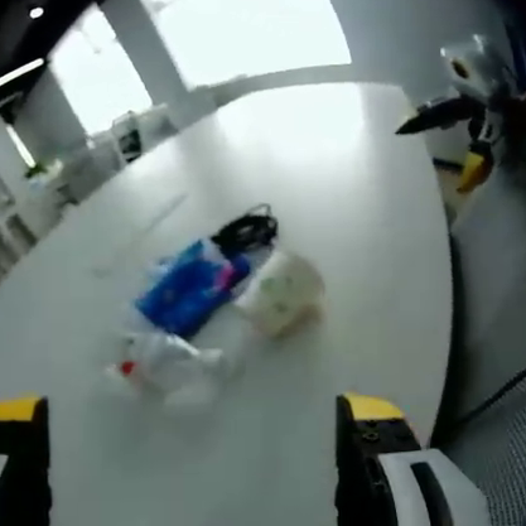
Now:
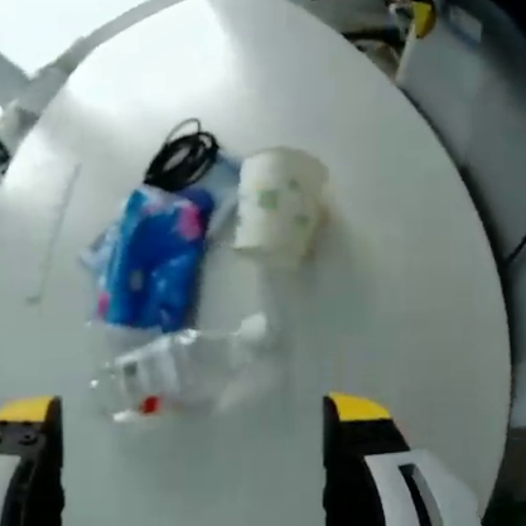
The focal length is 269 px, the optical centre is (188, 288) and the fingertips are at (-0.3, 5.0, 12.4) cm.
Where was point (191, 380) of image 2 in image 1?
[161, 366]
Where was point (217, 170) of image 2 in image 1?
[262, 251]
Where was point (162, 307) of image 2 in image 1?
[173, 319]
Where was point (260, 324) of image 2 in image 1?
[217, 355]
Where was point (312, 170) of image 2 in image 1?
[308, 278]
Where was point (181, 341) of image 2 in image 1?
[167, 339]
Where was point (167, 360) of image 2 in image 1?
[153, 346]
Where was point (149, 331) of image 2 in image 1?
[157, 327]
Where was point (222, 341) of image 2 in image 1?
[192, 354]
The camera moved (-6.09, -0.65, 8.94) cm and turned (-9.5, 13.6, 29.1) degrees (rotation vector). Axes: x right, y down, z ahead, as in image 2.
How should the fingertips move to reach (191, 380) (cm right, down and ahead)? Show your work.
Match in image 1: (161, 366)
Lens distortion: small
Without the rotation = (161, 366) rotated by (9.5, -13.6, -29.1) degrees = (130, 342)
Shift in x = 130 - 191 = -61 px
Pixels from centre = 130 - 188 = -58 px
Depth = (focal length × move right - pixels from centre × move ahead) / shift = (269 × (-6.09) - (-58) × 8.94) / (-61) = (-1638.21 - (-518.52)) / (-61) = -1119.69 / (-61) = 18.4 cm
Right of the camera ≈ 0.2 cm
Down from the camera ≈ 6.6 cm
Offset = (right, down, depth) - fingertips = (0.2, 6.6, 18.4) - (-0.3, 5.0, 12.4) = (0.5, 1.6, 6.0) cm
Would closing now pinch that exact spot? no
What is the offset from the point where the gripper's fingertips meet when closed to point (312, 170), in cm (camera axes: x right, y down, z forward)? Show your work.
Match in image 1: (308, 278)
Lens distortion: too large to triangulate
Estimated depth ≈ 17.5 cm
Right of the camera ≈ 9.4 cm
Down from the camera ≈ -8.9 cm
Offset = (right, down, depth) - fingertips = (9.4, -8.9, 17.5) - (-0.3, 5.0, 12.4) = (9.7, -13.9, 5.1) cm
Would closing now pinch that exact spot? no
